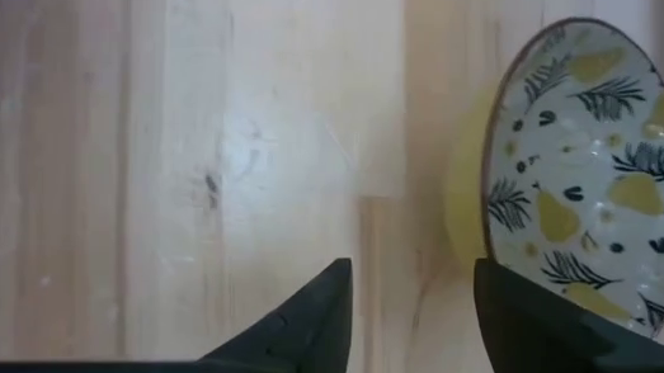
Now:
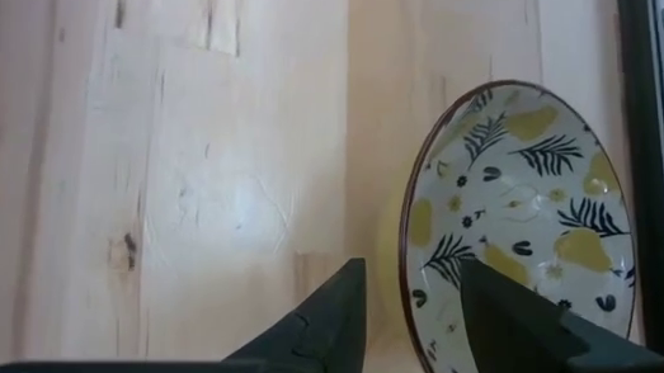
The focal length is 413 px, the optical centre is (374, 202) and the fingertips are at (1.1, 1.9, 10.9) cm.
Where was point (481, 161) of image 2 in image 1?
[539, 105]
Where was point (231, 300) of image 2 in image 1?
[303, 239]
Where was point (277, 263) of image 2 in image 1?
[344, 206]
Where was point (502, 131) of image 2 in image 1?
[564, 73]
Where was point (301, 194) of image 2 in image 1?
[365, 141]
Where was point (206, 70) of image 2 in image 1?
[272, 10]
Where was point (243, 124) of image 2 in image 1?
[306, 66]
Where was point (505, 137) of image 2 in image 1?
[567, 79]
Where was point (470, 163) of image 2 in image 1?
[527, 106]
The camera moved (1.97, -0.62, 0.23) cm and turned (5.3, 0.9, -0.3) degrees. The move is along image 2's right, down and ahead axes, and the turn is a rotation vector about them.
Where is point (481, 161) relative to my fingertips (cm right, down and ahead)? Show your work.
Same point in image 1: (539, 105)
Lens distortion: small
Corrected for the turn = (539, 105) rotated by (-5.3, -0.9, 0.3) degrees = (529, 146)
Shift in x = 529 − 481 = 48 px
Pixels from centre = 529 − 374 = 155 px
Depth = (focal length × move right − pixels from centre × move ahead) ÷ shift = (413 × 1.97 − 155 × 0.23) ÷ 48 = (813.61 − 35.65) ÷ 48 = 777.96 ÷ 48 = 16.2 cm
Right of the camera = (x − centre x) × depth ÷ focal length = (481 − 374) × 16.2 ÷ 413 = 4.2 cm
Down from the camera = (y − centre y) × depth ÷ focal length = (161 − 202) × 16.2 ÷ 413 = -1.6 cm
From the fingertips = (right, down, depth) − fingertips = (4.2, -1.6, 16.2) − (1.1, 1.9, 10.9) = (3.1, -3.5, 5.3) cm
Is that point where the fingertips would close? no
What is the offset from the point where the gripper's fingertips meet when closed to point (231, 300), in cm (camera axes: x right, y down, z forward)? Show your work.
Same point in image 1: (303, 239)
Lens distortion: small
Corrected for the turn = (303, 239) rotated by (-5.3, -0.9, 0.3) degrees = (295, 278)
Shift in x = 295 − 231 = 64 px
Pixels from centre = 295 − 374 = -79 px
Depth = (focal length × move right − pixels from centre × move ahead) ÷ shift = (413 × 1.97 − (-79) × 0.23) ÷ 64 = (813.61 − (-18.17)) ÷ 64 = 831.78 ÷ 64 = 13.0 cm
Right of the camera = (x − centre x) × depth ÷ focal length = (231 − 374) × 13.0 ÷ 413 = -4.5 cm
Down from the camera = (y − centre y) × depth ÷ focal length = (300 − 202) × 13.0 ÷ 413 = 3.1 cm
From the fingertips = (right, down, depth) − fingertips = (-4.5, 3.1, 13.0) − (1.1, 1.9, 10.9) = (-5.6, 1.2, 2.1) cm
Is that point where the fingertips would close? no
